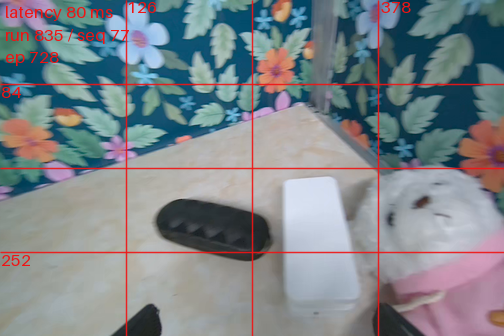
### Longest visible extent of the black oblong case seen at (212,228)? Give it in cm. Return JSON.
{"value_cm": 15.8}

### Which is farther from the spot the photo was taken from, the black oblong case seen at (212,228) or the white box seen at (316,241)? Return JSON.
{"value": "black oblong case"}

